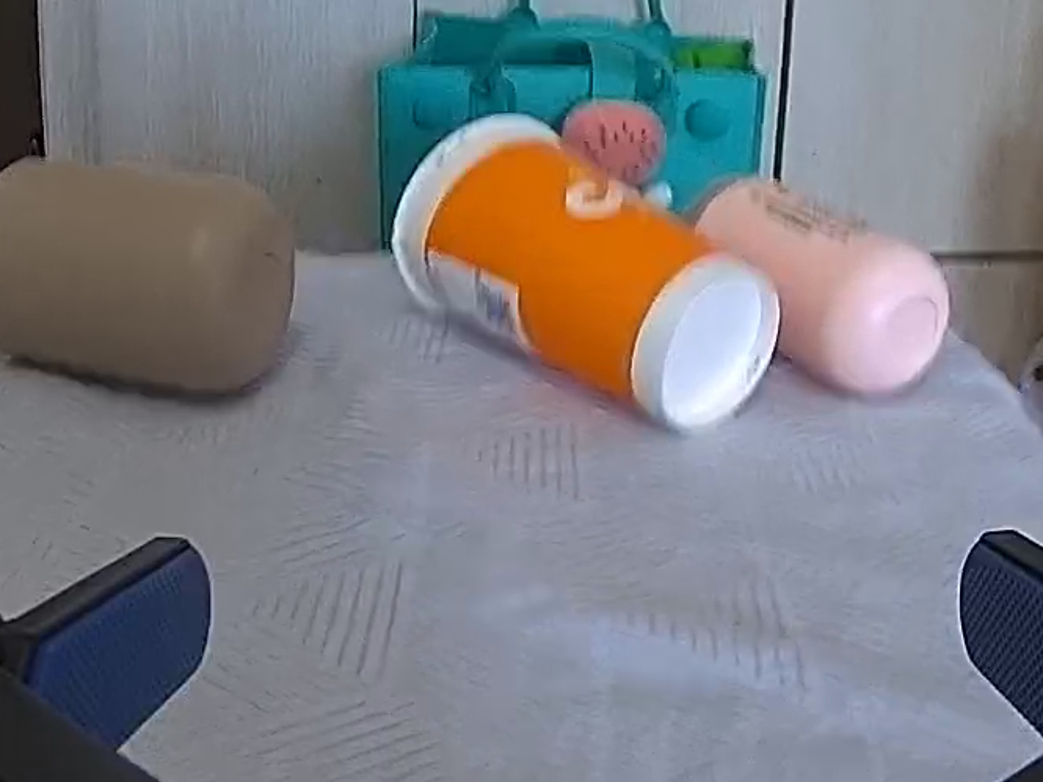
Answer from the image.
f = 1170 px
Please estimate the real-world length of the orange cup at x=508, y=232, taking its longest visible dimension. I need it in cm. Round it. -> Tip to tip, the orange cup at x=508, y=232 measures about 15 centimetres.
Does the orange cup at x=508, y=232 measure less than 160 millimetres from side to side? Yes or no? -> Yes
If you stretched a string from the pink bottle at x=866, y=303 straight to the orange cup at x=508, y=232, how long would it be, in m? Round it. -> Measured in 3D, the distance from the pink bottle at x=866, y=303 to the orange cup at x=508, y=232 is 0.13 metres.
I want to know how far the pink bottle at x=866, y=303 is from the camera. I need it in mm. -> In camera coordinates, the pink bottle at x=866, y=303 has a depth of 411 millimetres.
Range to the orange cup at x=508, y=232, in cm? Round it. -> Measured from the camera, the orange cup at x=508, y=232 is 42 centimetres away.
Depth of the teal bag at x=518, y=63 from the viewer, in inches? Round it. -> The teal bag at x=518, y=63 is at a depth of 35 inches.
